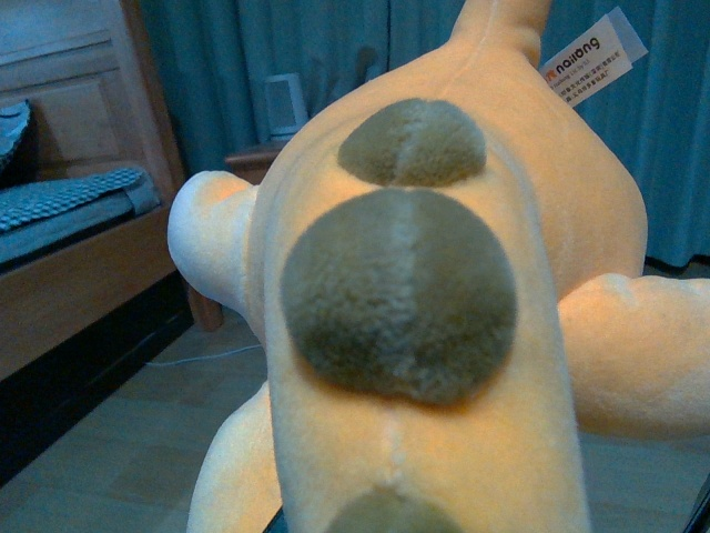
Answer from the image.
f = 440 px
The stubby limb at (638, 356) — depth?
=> 9.6 cm
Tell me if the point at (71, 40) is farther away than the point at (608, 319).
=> yes
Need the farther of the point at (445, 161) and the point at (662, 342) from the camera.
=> the point at (662, 342)
